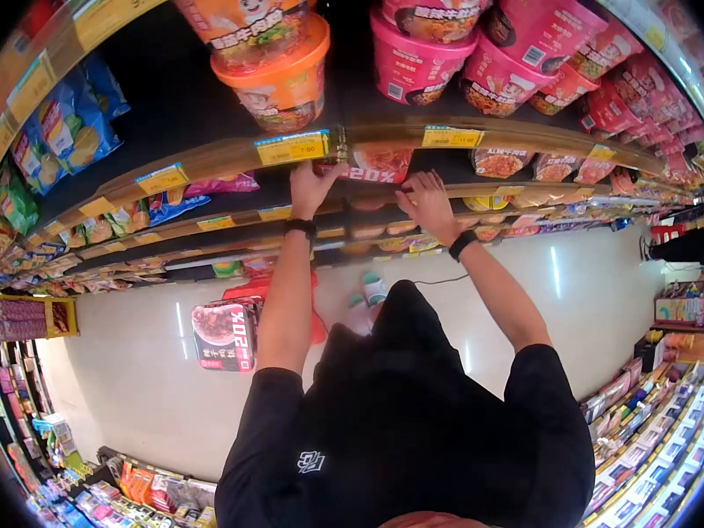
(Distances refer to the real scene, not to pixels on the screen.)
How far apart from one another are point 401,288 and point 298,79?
803mm

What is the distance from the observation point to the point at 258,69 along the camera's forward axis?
6.74 inches

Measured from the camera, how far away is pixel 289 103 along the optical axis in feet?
0.741

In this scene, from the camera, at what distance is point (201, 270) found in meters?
1.269

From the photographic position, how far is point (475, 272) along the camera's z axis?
420mm

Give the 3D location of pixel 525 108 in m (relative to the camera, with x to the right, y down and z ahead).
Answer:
(0.266, -0.237, 0.298)

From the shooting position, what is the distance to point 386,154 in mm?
450

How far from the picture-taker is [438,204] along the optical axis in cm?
47.4

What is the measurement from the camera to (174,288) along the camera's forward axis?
134.2 centimetres

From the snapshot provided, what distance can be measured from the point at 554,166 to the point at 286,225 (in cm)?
62.7

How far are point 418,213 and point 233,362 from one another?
1.821ft

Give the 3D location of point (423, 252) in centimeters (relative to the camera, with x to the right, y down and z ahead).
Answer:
(38.5, -6.2, 142.9)

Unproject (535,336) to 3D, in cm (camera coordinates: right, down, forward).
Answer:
(26.7, 10.8, 31.7)

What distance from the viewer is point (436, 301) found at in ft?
13.722

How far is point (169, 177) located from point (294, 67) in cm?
24.2

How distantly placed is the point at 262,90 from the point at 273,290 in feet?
0.935

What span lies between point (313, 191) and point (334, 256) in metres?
0.880

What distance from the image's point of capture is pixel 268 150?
0.298 m
